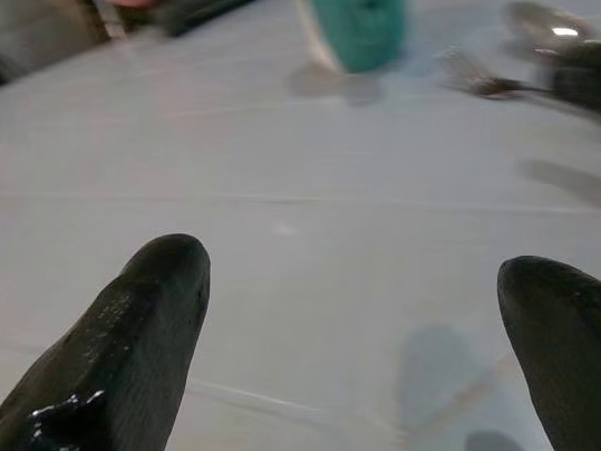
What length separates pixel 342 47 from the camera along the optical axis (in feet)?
1.027

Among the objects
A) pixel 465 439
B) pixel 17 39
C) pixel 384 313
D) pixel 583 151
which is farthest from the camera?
pixel 17 39

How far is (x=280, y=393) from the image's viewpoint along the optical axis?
0.153 m

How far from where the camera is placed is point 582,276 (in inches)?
3.18

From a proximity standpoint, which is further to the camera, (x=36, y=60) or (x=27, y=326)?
(x=36, y=60)

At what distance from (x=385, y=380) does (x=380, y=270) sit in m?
0.050

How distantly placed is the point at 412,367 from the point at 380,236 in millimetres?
68

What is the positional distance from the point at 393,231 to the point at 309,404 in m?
0.086

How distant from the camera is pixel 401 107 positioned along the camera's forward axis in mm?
283

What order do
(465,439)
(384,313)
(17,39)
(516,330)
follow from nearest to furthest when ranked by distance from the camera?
(516,330), (465,439), (384,313), (17,39)

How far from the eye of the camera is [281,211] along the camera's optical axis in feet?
0.774

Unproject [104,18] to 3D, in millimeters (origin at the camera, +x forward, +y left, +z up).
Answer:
(708, 296, 312)

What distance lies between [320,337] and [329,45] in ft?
0.740

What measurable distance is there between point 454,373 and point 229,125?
24.8cm

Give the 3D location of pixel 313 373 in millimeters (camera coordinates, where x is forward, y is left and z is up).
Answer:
(156, -5, -51)

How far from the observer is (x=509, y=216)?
187 millimetres

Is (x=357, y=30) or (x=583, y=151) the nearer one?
(x=583, y=151)

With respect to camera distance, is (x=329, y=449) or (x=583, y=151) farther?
(x=583, y=151)

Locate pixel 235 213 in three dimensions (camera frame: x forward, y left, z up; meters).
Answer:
(0.246, 0.034, 0.006)

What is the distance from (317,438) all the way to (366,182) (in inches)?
5.25

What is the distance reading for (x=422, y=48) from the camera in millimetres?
343

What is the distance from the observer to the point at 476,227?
18.8 cm

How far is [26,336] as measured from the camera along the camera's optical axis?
0.217 m
